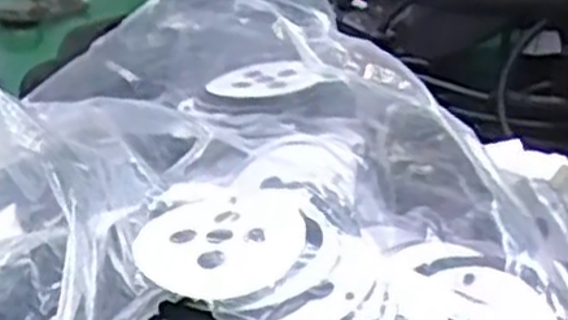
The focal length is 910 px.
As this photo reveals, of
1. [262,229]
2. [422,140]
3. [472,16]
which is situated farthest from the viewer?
[472,16]

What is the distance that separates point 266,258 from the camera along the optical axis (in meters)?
0.317

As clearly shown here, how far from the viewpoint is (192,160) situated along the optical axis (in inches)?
15.21

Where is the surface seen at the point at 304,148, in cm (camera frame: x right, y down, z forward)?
(0.9, -0.5, 38.5)

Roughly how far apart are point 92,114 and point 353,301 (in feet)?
0.538

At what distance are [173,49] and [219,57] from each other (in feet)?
0.108

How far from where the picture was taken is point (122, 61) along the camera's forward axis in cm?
50.0

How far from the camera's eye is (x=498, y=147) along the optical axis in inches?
18.08

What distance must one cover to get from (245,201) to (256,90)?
0.145 metres

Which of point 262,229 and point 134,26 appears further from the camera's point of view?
point 134,26

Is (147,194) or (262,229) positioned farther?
(147,194)

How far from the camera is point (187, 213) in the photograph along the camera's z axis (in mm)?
350

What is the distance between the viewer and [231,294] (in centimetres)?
30.7

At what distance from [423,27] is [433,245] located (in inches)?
11.40

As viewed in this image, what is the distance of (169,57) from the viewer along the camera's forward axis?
1.602 ft

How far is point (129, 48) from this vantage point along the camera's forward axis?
1.670 ft

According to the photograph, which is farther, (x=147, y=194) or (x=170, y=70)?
(x=170, y=70)

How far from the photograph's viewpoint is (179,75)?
1.599 feet

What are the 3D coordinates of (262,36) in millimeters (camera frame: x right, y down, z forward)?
(-11, -62, 459)

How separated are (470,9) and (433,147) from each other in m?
0.223

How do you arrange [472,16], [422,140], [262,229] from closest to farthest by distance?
[262,229] → [422,140] → [472,16]

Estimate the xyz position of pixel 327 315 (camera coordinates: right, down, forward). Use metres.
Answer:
(0.015, 0.053, 0.307)

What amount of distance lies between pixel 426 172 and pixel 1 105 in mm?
173
